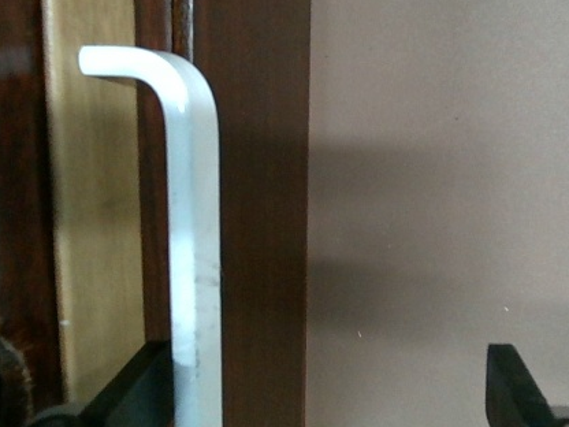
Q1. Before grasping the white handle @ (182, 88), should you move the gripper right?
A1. no

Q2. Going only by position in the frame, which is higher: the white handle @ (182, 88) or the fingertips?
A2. the white handle @ (182, 88)

